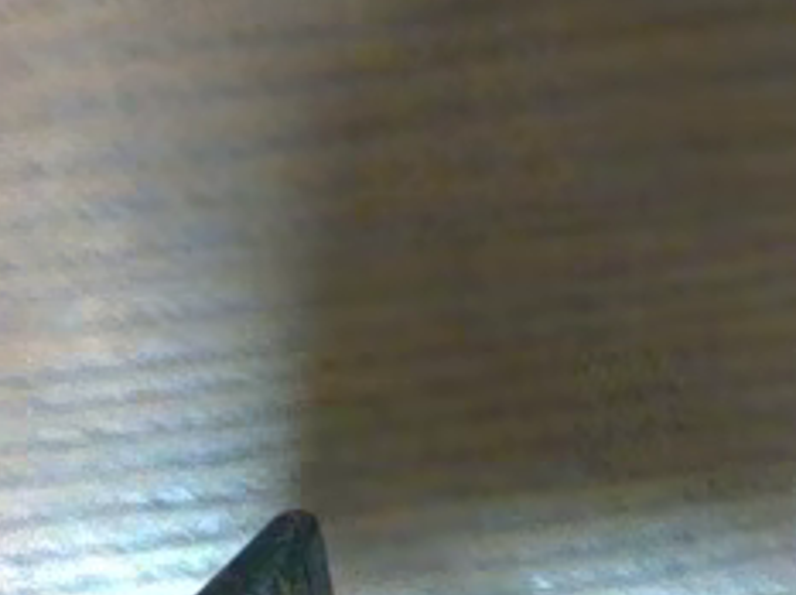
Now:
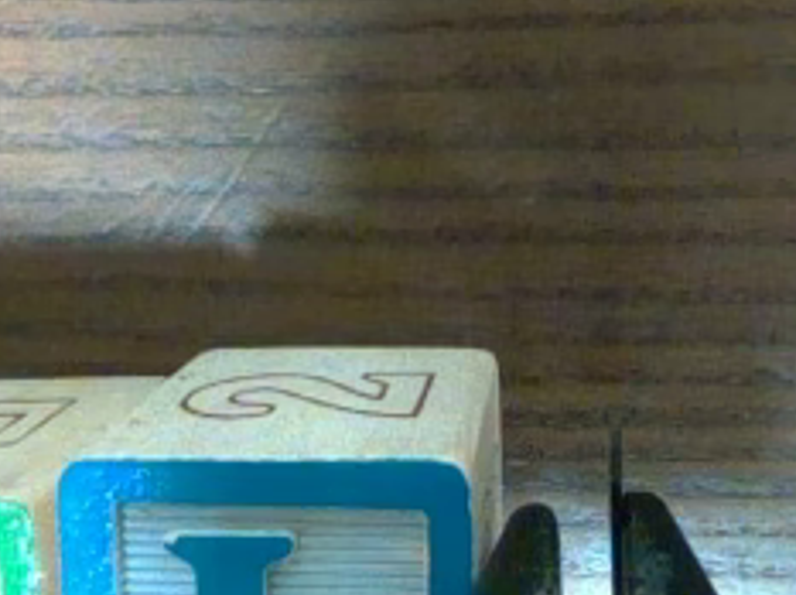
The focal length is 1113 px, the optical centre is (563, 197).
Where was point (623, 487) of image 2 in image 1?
on the gripper
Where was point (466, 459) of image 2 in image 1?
moved
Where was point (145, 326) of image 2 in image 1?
out of view
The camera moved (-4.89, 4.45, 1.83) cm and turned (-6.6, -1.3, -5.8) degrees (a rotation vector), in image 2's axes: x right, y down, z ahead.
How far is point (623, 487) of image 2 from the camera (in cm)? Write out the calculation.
Match in image 1: it moves with the camera, so can't triangulate
Estimated depth ≈ 10.9 cm
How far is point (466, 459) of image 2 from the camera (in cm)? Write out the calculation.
Match in image 1: it moved, so can't triangulate
Estimated depth ≈ 7.9 cm
